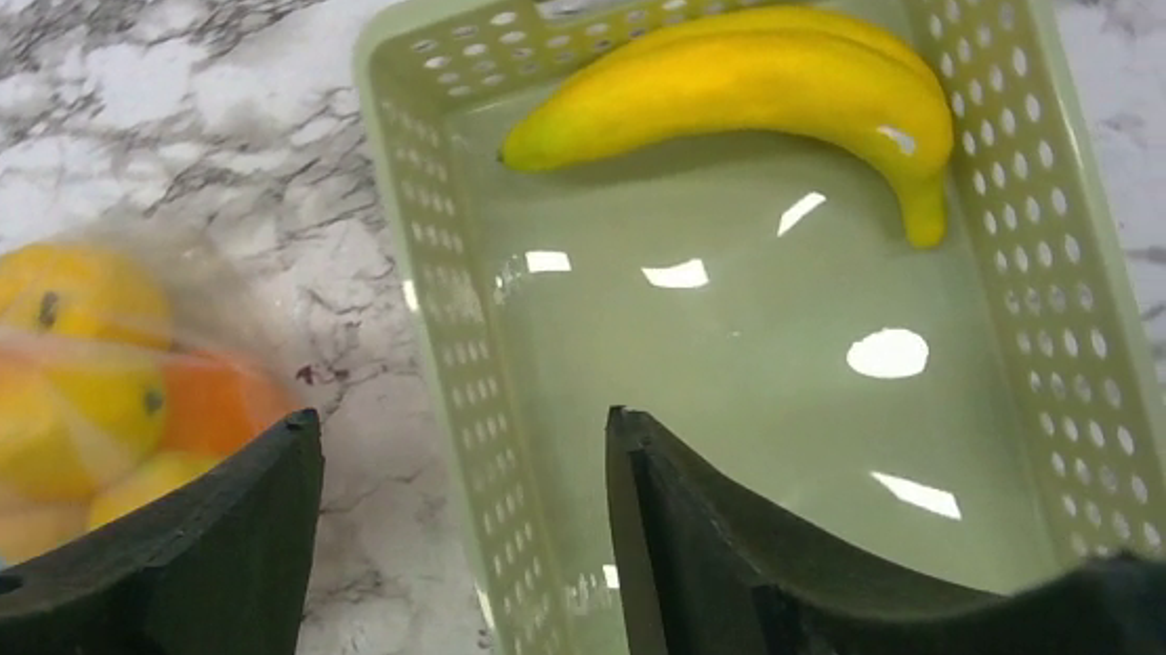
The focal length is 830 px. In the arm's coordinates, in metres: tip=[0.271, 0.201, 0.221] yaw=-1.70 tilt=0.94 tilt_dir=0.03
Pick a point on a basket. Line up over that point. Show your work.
Basket: at (948, 406)
Where the gripper would land: (594, 396)
Gap right in the picture ≈ 0.137 m
Gap up in the picture ≈ -0.005 m
Picture right, in the arm's axes = (cos(yaw), sin(yaw)) = (cos(-1.70), sin(-1.70)) = (-0.129, -0.992)
Picture up, in the arm's axes = (-sin(yaw), cos(yaw)) = (0.992, -0.129)
Move = gap right · picture right + gap up · picture up = 0.137 · (-0.129, -0.992) + (-0.005) · (0.992, -0.129) = (-0.023, -0.135) m
Goal = tip + move = (0.271, 0.201) + (-0.023, -0.135) = (0.248, 0.066) m
Length of the move = √((-0.023)² + (-0.135)²) = 0.137 m
Already lined up (within 0.02 m)? 0.137 ≥ 0.02, so no
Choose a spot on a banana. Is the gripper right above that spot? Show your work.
Banana: at (814, 85)
Where the gripper would land: (594, 396)
Gap right in the picture ≈ 0.081 m
Gap up in the picture ≈ 0.101 m
Picture right, in the arm's axes = (cos(yaw), sin(yaw)) = (cos(-1.70), sin(-1.70)) = (-0.129, -0.992)
Picture up, in the arm's axes = (-sin(yaw), cos(yaw)) = (0.992, -0.129)
Move = gap right · picture right + gap up · picture up = 0.081 · (-0.129, -0.992) + 0.101 · (0.992, -0.129) = (0.090, -0.093) m
Goal = tip + move = (0.271, 0.201) + (0.090, -0.093) = (0.361, 0.108) m
Length of the move = √(0.090² + (-0.093)²) = 0.129 m
Lined up (within 0.02 m)? 0.129 ≥ 0.02, so no
